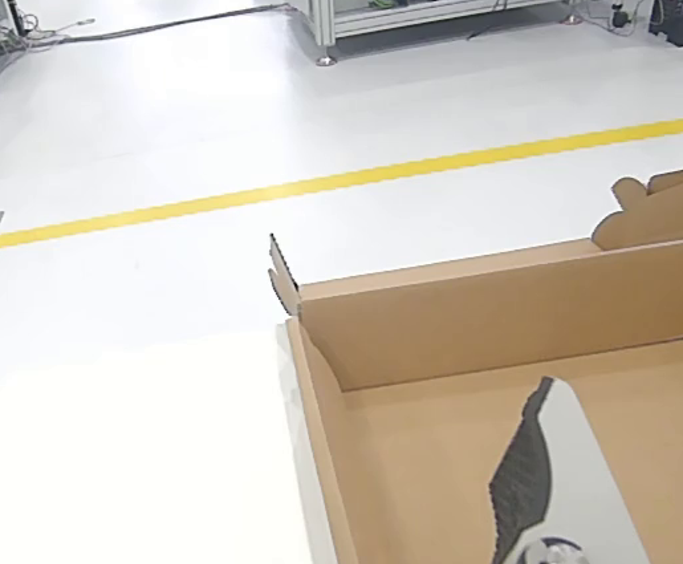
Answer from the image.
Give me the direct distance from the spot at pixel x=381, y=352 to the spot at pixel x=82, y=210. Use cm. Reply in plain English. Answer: From the spot at pixel x=381, y=352 to the spot at pixel x=82, y=210 it is 194.7 cm.
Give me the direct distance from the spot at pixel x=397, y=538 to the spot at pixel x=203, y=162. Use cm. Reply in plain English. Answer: From the spot at pixel x=397, y=538 to the spot at pixel x=203, y=162 it is 215.6 cm.
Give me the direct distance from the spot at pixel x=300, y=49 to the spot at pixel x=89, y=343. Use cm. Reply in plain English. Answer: From the spot at pixel x=300, y=49 to the spot at pixel x=89, y=343 it is 215.4 cm.
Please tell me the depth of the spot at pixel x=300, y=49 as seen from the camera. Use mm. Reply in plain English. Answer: The estimated depth of the spot at pixel x=300, y=49 from the camera is 3228 mm.
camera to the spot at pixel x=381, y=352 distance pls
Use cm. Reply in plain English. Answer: From the viewpoint of this photo, the spot at pixel x=381, y=352 is 42.1 cm away.
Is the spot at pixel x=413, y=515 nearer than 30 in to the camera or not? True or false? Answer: true
